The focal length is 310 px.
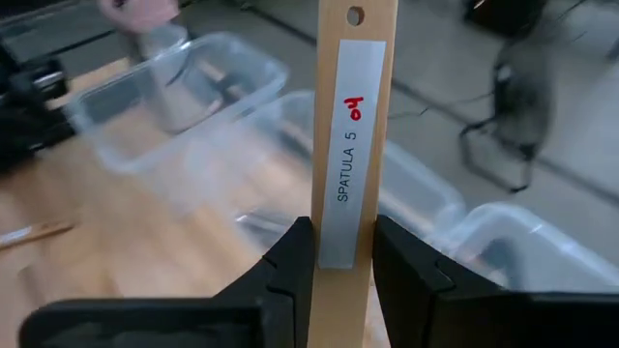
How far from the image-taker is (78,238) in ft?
1.490

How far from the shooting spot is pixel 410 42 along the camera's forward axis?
7.870ft

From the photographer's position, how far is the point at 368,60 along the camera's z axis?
0.297 ft

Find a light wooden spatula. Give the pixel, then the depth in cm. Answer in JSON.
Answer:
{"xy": [350, 145], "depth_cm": 9.6}

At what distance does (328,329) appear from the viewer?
4.31 inches

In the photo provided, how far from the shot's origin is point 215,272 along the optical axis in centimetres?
42.1

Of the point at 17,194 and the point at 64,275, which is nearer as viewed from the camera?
the point at 64,275

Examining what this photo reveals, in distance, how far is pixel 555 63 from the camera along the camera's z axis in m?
2.209

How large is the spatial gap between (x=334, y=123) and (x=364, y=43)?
24 millimetres

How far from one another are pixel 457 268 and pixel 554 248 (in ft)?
1.032

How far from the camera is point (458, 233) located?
28.8cm

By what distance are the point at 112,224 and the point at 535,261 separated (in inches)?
21.59

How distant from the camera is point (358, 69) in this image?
0.091 m

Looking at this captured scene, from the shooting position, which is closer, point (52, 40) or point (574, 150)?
point (574, 150)

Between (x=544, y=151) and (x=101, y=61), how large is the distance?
2.847 metres

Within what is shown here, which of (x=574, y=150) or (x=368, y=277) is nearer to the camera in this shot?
(x=368, y=277)

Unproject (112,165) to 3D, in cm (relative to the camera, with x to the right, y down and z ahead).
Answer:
(-22.4, -1.0, 34.7)

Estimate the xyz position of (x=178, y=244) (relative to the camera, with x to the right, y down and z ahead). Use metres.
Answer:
(-0.193, 0.099, 0.447)
